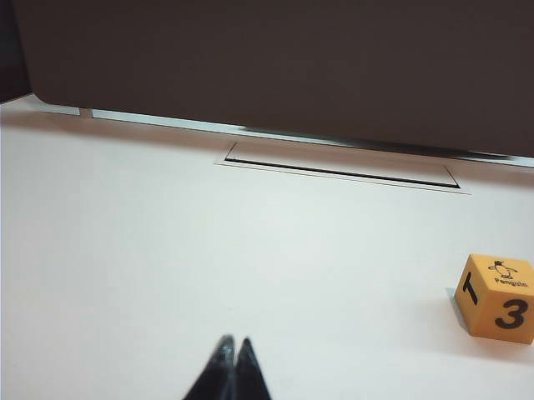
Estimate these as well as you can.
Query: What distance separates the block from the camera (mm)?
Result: 302 millimetres.
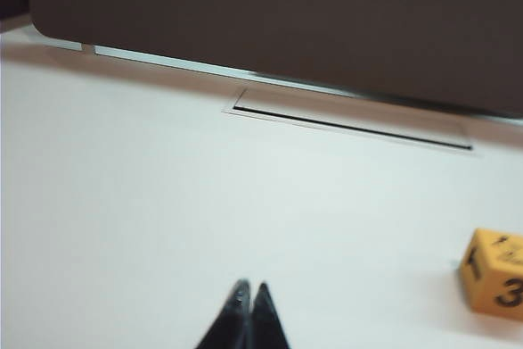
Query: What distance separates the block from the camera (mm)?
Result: 325 millimetres.
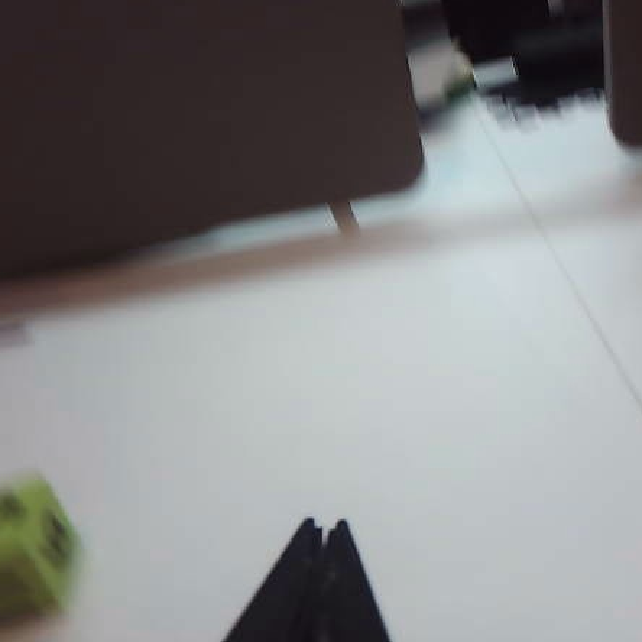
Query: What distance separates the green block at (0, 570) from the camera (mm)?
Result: 333 millimetres.
